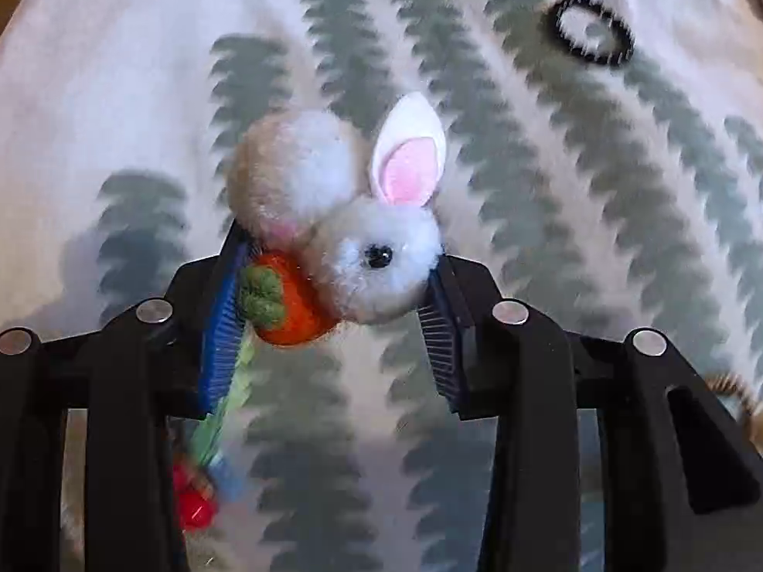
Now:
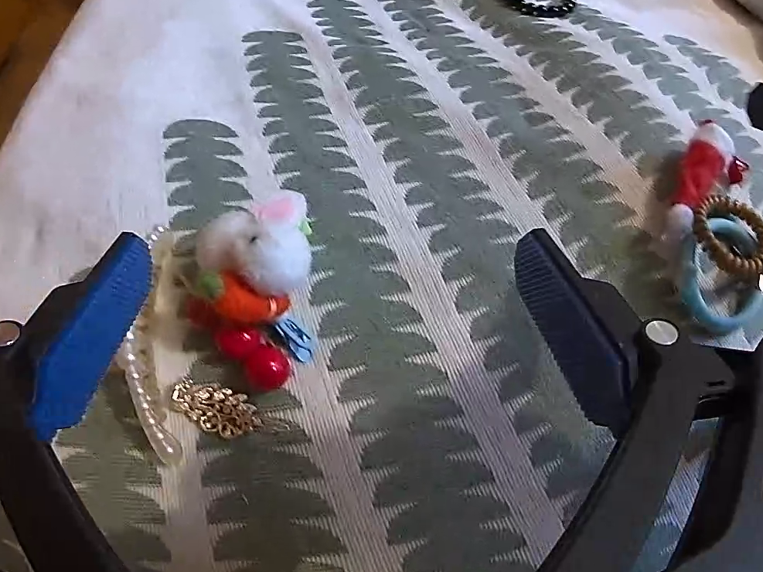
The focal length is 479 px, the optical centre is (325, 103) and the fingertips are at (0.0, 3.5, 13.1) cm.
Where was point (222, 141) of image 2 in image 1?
[167, 207]
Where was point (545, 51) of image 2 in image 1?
[585, 128]
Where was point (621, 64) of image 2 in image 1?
[671, 167]
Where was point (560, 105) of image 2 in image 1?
[585, 217]
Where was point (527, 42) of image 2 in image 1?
[566, 106]
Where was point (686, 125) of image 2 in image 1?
[720, 272]
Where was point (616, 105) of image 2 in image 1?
[651, 231]
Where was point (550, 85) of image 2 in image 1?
[581, 184]
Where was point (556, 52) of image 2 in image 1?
[599, 136]
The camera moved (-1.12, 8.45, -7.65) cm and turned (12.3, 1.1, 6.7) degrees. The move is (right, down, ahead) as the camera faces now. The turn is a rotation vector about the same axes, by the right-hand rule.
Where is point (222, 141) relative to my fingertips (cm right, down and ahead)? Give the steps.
Same point in image 1: (167, 207)
Lens distortion: small
Corrected for the turn = (167, 207) rotated by (-12.3, -1.1, -6.7) degrees = (164, 343)
Parallax in y = 343 - 141 = 202 px
Pixels from centre = 343 - 103 = 240 px
Depth = (focal length * move down - pixels from centre * move ahead) / parallax = (479 * 8.45 - 240 * (-7.65)) / 202 = (4047.55 - (-1836)) / 202 = 5883.55 / 202 = 29.1 cm
Right of the camera = (x - centre x) * depth / focal length = (222 - 325) * 29.1 / 479 = -6.3 cm
Down from the camera = (y - centre y) * depth / focal length = (141 - 103) * 29.1 / 479 = 2.3 cm
From the fingertips = (right, down, depth) - fingertips = (-6.3, 2.3, 29.1) - (0.0, 3.5, 13.1) = (-6.3, -1.2, 16.0) cm
Between the fingers? no
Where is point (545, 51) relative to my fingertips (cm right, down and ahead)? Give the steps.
Same point in image 1: (585, 128)
Lens distortion: large, but it has little effect on this depth
Corrected for the turn = (585, 128) rotated by (-12.3, -1.1, -6.7) degrees = (587, 202)
Parallax in y = 202 - 51 = 151 px
Pixels from centre = 202 - 103 = 99 px
Depth = (focal length * move down - pixels from centre * move ahead) / parallax = (479 * 8.45 - 99 * (-7.65)) / 151 = (4047.55 - (-757.35)) / 151 = 4804.9 / 151 = 31.8 cm
Right of the camera: about 15.9 cm
Down from the camera: about -3.8 cm
From the fingertips = (right, down, depth) - fingertips = (15.9, -3.8, 31.8) - (0.0, 3.5, 13.1) = (15.9, -7.3, 18.7) cm
Between the fingers? no
